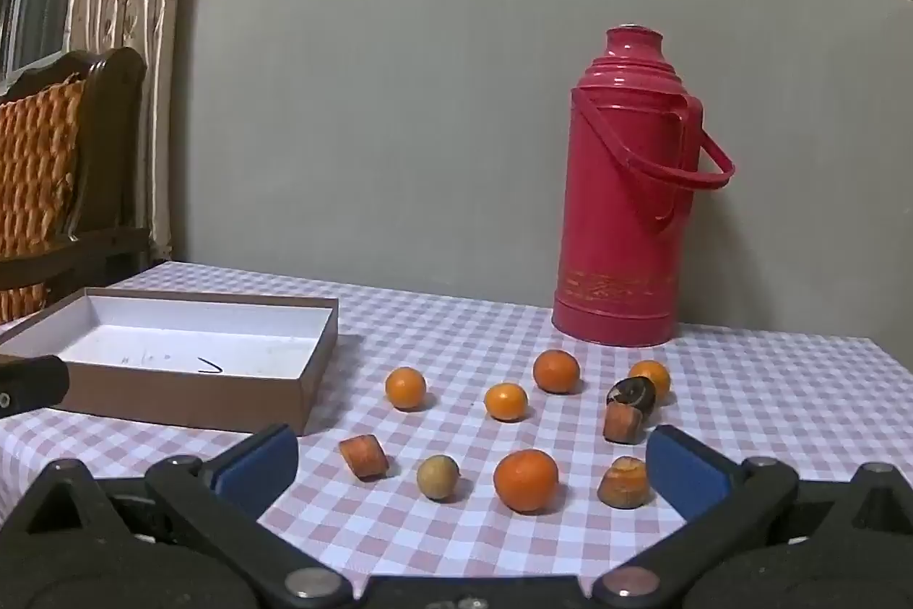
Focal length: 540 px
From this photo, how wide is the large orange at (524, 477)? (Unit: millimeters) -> 38
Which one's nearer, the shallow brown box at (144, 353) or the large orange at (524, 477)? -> large orange
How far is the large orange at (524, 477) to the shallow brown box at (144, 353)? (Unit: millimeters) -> 408
